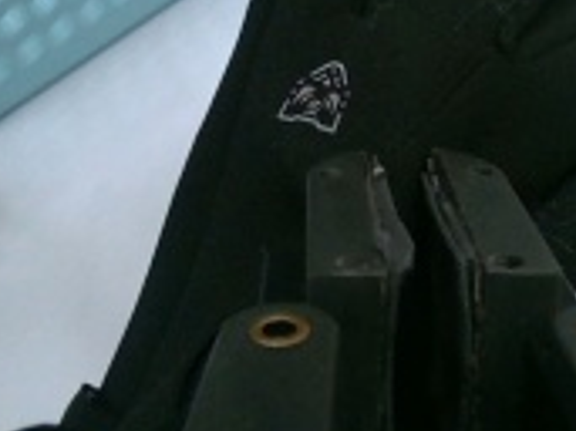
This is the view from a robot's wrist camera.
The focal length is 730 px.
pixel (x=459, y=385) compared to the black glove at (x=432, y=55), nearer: Pixel (x=459, y=385)
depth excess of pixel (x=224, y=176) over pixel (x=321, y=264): 3.7cm
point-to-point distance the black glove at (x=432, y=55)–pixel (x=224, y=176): 4.0cm
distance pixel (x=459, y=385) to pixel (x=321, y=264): 2.0cm
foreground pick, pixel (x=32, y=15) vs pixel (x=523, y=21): Pixel (x=523, y=21)
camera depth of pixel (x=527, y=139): 11.7cm
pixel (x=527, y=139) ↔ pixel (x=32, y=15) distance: 23.0cm
